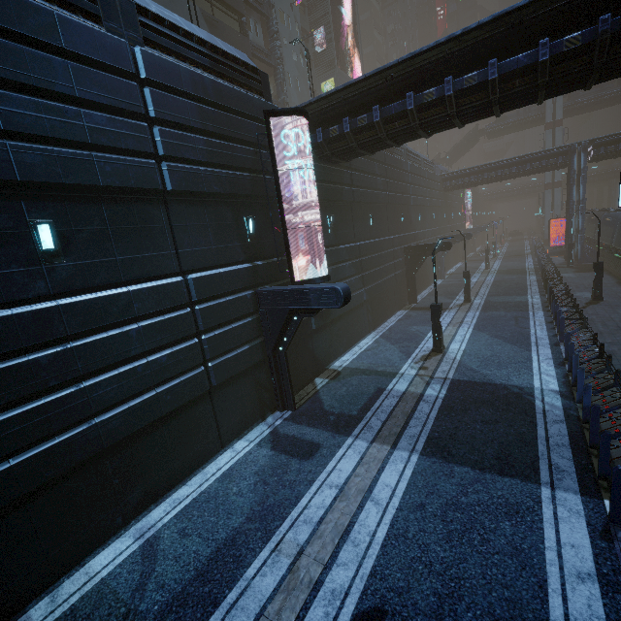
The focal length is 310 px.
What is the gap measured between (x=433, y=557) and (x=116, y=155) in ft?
37.2

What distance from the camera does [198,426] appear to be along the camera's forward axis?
9.70 metres

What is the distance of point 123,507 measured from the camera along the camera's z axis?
788cm

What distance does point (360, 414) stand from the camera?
11344mm

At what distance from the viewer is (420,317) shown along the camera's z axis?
877 inches

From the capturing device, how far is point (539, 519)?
6.54 metres

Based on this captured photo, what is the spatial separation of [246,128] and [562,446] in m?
14.0

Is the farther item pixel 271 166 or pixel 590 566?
pixel 271 166

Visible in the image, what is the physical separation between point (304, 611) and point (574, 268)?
126 feet

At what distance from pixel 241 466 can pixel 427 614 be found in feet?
19.6

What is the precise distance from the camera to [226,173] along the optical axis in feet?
34.0

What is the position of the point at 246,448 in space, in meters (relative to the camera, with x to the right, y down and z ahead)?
(-2.12, 4.62, 10.37)

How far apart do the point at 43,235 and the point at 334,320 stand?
12.5 metres

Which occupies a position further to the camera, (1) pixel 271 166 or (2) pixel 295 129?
(2) pixel 295 129

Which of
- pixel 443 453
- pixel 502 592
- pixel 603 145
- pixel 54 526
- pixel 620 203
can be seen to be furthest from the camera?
pixel 603 145

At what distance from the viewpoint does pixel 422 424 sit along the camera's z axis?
10.2 meters

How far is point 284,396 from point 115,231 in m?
8.01

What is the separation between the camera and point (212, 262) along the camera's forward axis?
10141 millimetres

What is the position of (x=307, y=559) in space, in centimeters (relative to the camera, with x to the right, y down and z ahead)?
(-7, 514, 641)

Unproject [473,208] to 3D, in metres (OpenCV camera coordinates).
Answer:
(32.55, -20.50, 62.19)

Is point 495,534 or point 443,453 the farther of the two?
point 443,453

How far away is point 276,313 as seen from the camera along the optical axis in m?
11.1

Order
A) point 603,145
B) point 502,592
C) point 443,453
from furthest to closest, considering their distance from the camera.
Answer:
point 603,145 → point 443,453 → point 502,592
